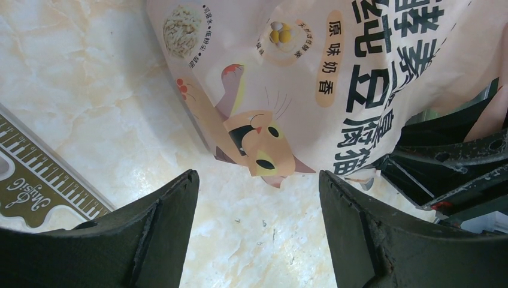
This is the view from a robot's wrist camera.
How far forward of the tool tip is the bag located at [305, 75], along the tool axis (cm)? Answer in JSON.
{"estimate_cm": 4.4}
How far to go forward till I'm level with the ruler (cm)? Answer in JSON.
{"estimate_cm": 1.5}
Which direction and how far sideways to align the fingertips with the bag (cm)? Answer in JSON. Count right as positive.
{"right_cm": 2.7}
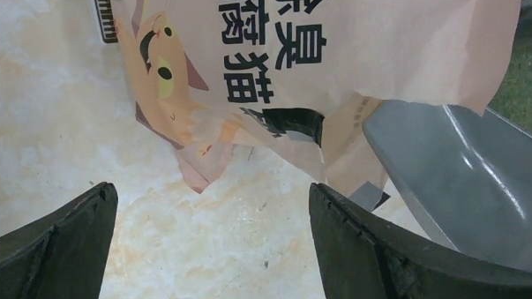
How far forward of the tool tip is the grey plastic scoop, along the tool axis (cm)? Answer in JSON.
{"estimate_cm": 3.9}
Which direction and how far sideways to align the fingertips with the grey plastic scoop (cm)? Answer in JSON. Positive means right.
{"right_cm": 15.6}
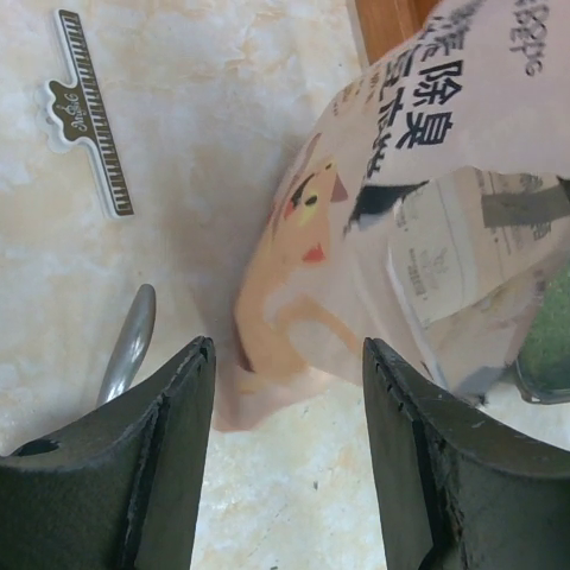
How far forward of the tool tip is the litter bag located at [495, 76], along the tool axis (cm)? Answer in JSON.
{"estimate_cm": 12.6}
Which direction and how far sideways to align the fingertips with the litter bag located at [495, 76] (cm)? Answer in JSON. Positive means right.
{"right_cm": 8.8}
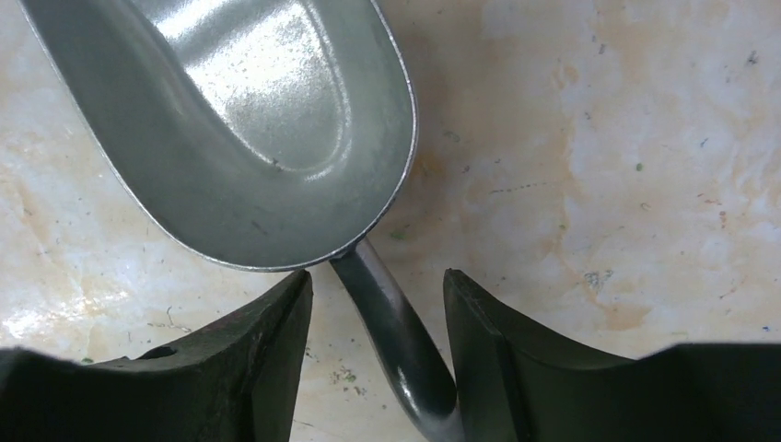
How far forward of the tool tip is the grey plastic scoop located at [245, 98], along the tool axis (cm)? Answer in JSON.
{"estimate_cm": 3.9}
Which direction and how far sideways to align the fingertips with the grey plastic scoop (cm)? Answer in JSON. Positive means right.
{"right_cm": -4.5}
